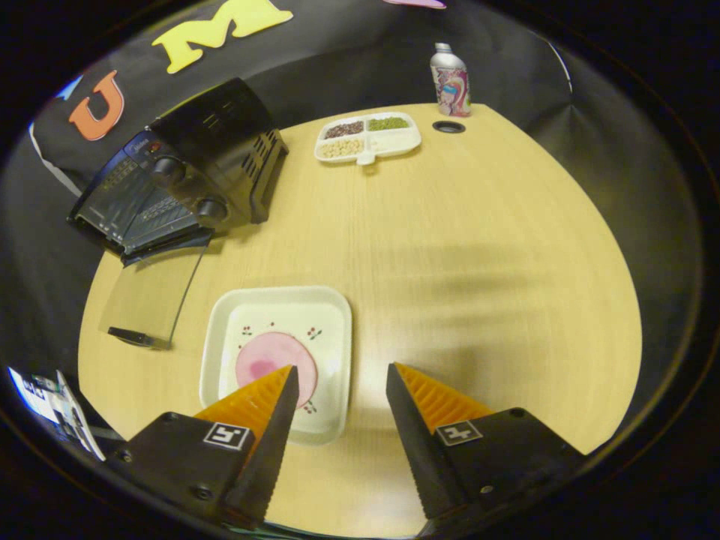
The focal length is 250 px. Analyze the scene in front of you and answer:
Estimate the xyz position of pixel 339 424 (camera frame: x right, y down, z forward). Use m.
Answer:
(-0.013, 0.137, 0.152)

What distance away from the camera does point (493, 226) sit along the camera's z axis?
209 mm

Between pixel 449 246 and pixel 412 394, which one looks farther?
pixel 449 246

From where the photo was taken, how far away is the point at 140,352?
0.798ft

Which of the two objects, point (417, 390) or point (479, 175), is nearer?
point (417, 390)

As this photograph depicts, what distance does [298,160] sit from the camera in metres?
0.349

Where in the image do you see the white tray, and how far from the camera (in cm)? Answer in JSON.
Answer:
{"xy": [325, 361], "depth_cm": 18.5}

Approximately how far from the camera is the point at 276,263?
0.825 ft

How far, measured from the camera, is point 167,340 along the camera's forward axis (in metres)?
0.236

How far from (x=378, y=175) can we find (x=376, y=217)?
7.8 centimetres

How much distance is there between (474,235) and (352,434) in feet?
0.736

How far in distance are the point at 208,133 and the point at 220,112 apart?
0.174 feet

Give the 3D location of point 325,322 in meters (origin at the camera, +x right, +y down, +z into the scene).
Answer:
(-0.029, 0.052, 0.202)

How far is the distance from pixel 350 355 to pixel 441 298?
0.291 feet

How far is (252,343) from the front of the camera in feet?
0.671

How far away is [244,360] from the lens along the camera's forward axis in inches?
7.78

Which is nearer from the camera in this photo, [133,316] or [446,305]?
[446,305]

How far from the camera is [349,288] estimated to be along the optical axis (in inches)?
8.43
